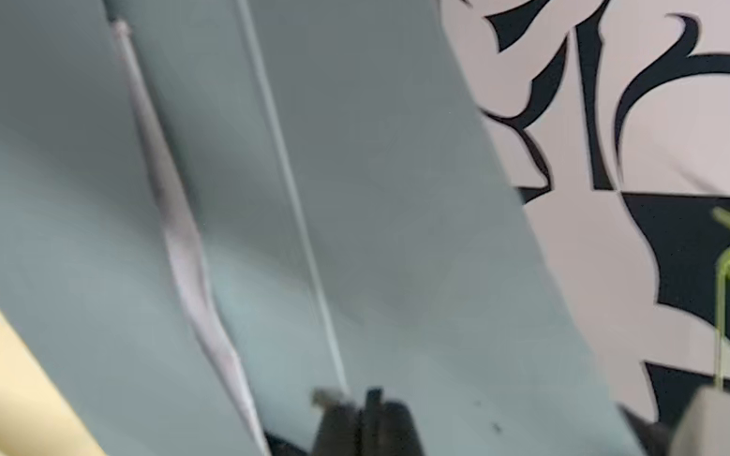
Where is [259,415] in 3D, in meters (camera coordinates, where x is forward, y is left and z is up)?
(0.160, 0.025, -0.039)

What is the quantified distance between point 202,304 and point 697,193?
599 mm

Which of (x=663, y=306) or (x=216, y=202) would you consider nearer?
(x=216, y=202)

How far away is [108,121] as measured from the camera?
103 millimetres

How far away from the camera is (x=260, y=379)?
5.75 inches

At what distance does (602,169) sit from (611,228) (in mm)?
58

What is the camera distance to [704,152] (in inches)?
23.70

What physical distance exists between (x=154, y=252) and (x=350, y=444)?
59mm

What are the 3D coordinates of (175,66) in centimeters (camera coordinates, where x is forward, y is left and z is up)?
(8.9, 2.8, 2.2)

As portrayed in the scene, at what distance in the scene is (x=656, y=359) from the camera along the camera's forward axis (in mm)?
685

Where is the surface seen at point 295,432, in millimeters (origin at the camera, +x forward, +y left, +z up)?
(156, 16, -42)

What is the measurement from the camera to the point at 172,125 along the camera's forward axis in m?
0.098

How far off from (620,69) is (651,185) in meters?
0.113

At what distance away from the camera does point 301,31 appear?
0.250ft

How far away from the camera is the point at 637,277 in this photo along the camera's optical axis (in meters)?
0.674

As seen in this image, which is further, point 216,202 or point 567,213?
point 567,213

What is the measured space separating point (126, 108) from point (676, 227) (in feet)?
2.099

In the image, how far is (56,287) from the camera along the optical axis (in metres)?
0.161

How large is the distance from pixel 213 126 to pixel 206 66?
11 mm

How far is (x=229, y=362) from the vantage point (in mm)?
147
